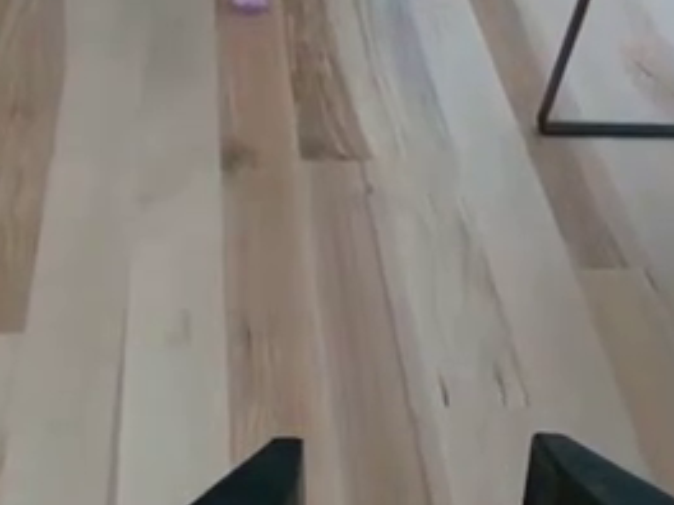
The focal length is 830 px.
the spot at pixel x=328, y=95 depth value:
19.8 inches
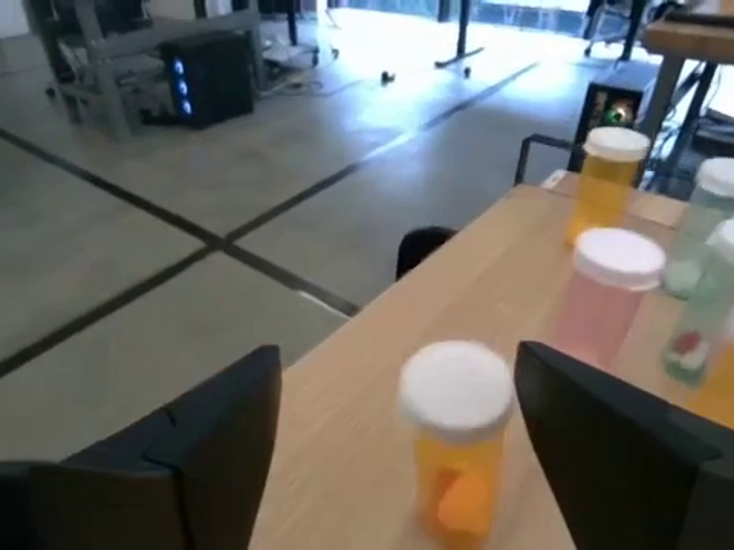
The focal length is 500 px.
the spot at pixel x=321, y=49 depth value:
170.5 inches
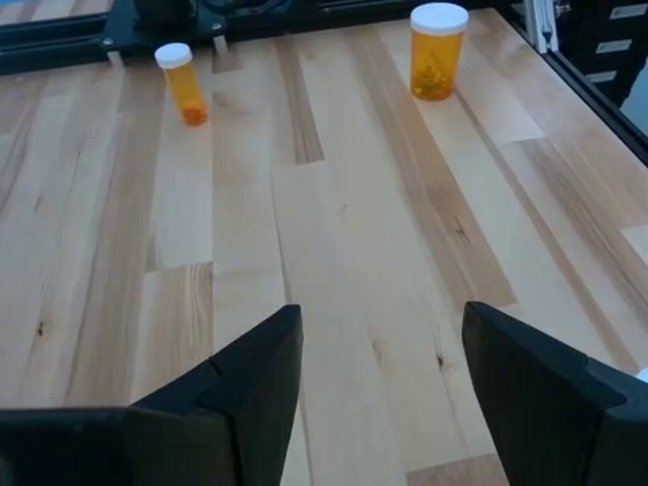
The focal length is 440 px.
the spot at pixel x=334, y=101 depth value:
15.4 inches
